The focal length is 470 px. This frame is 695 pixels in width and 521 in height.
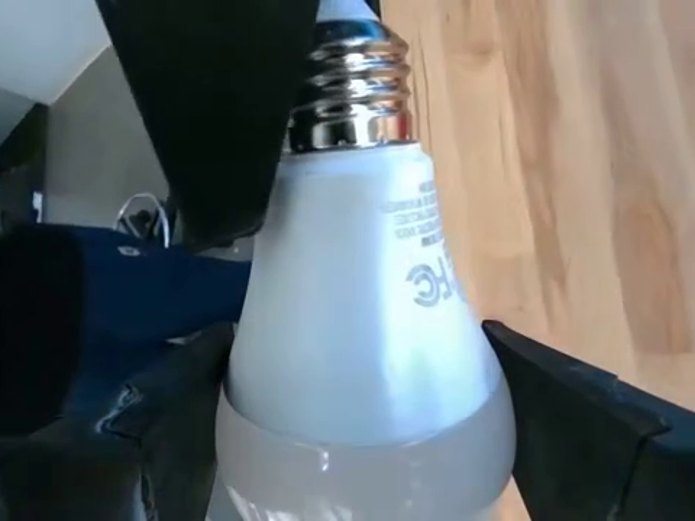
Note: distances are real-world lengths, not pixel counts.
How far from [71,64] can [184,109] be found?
3.320 metres

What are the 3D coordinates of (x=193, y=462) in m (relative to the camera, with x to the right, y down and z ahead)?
(-0.026, 0.034, 0.077)

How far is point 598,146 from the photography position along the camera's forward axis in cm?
30.3

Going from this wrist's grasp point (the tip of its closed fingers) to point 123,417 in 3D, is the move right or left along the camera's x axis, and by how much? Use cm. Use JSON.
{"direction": "left", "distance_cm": 3.3}

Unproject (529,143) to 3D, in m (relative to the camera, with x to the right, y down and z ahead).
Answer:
(0.123, -0.080, 0.330)

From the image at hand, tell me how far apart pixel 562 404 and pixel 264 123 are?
0.205ft

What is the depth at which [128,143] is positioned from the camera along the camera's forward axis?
234.8 cm

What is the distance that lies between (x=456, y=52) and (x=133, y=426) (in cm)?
38.3

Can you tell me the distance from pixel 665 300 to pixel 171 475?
0.941 feet

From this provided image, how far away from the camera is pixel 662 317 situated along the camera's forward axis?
0.890ft

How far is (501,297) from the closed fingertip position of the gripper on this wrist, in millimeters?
241

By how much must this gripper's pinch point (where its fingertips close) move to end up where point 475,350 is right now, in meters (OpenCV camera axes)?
(0.019, -0.004, -0.028)

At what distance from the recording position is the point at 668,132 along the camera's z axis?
0.281m

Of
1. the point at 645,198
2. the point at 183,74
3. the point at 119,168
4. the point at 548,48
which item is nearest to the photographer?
the point at 183,74

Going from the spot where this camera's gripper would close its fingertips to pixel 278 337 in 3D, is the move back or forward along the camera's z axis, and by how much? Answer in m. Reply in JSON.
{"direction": "back", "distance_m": 0.034}

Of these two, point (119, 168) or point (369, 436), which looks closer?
point (369, 436)

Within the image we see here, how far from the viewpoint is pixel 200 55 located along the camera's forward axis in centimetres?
6.2

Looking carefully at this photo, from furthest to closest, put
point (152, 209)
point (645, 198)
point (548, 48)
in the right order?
point (152, 209) > point (548, 48) > point (645, 198)

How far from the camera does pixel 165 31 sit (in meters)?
0.059

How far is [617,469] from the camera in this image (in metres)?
0.064

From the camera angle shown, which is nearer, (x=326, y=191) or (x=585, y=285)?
(x=326, y=191)

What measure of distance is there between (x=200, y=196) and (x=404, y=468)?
0.051 meters

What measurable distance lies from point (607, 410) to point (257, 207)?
5.7cm

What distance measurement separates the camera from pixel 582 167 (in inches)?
12.10

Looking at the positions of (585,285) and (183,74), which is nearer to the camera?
(183,74)

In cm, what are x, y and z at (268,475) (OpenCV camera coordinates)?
(-1.3, 3.4, 7.3)

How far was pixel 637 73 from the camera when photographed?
295 mm
